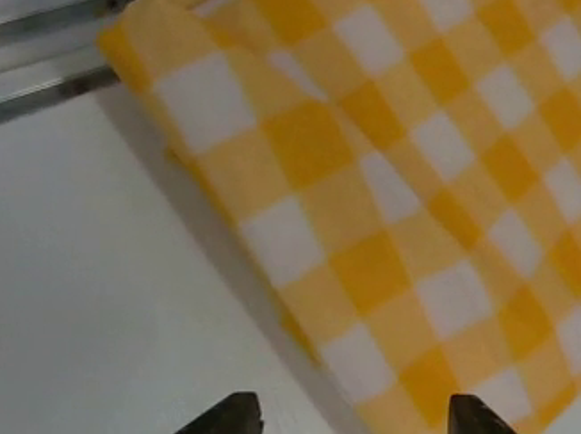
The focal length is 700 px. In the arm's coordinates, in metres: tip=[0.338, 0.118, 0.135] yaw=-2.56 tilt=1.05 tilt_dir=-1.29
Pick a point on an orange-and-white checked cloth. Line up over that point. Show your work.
Orange-and-white checked cloth: pixel (482, 141)
Spot straight below the gripper: (218, 389)
Gap right in the image ~ 0.105 m
Gap up in the image ~ 0.106 m
Image right, in the arm's axes = (cos(yaw), sin(yaw)) = (cos(-2.56), sin(-2.56)) = (-0.836, -0.549)
Image up, in the arm's axes = (-sin(yaw), cos(yaw)) = (0.549, -0.836)
Move = gap right * image right + gap up * image up = 0.105 * (-0.836, -0.549) + 0.106 * (0.549, -0.836) = (-0.030, -0.146) m
Target = tip + move = (0.338, 0.118) + (-0.030, -0.146) = (0.308, -0.028) m
Length of the move = sqrt((-0.030)**2 + (-0.146)**2) = 0.149 m
Lined up before the move (within 0.02 m)? 0.149 >= 0.02, so no
